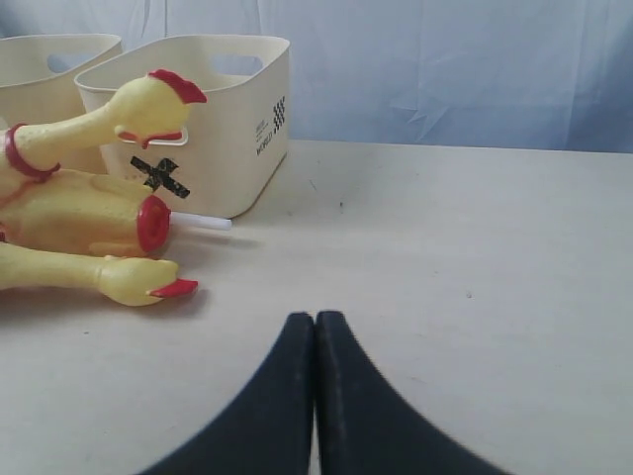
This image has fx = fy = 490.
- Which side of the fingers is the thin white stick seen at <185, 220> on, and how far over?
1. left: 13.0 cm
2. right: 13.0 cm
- 1
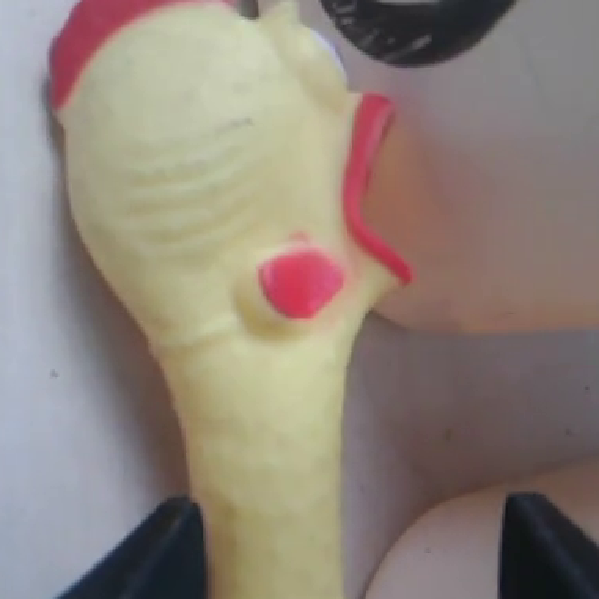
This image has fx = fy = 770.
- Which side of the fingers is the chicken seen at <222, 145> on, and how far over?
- left: 2.0 cm
